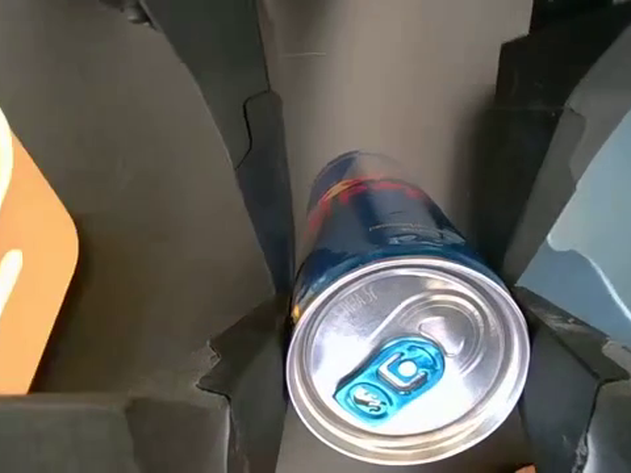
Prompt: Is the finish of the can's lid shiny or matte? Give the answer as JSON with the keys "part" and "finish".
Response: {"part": "can lid", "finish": "shiny"}

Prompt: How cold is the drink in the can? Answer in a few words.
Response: Can't tell from the photo.

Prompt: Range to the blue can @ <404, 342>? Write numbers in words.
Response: three inches

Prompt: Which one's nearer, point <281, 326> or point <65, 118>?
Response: point <281, 326>

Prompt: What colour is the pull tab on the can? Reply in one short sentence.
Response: The pull tab is bright blue.

